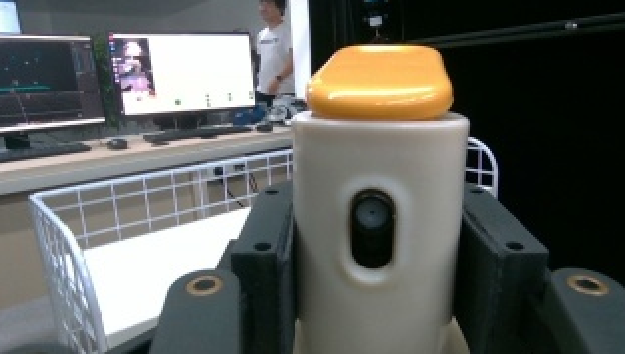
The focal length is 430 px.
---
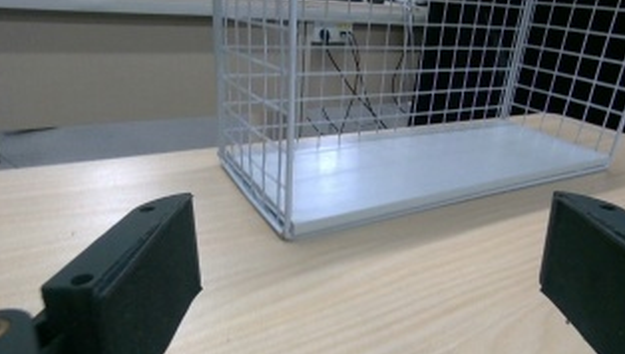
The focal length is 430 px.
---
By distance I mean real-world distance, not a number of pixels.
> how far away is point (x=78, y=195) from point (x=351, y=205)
about 0.21 meters
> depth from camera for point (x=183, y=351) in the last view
about 0.21 meters
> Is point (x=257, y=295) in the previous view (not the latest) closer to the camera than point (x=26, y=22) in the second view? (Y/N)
Y
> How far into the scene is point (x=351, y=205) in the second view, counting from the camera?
about 0.34 meters
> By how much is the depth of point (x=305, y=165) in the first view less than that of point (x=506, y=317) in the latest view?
0.16 meters
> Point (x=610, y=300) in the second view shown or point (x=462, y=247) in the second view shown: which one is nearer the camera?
point (x=610, y=300) in the second view shown
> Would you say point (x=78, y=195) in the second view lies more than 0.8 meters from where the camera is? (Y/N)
N
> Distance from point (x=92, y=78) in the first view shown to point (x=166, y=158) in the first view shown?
about 0.53 meters
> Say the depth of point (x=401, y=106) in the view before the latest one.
about 0.07 meters
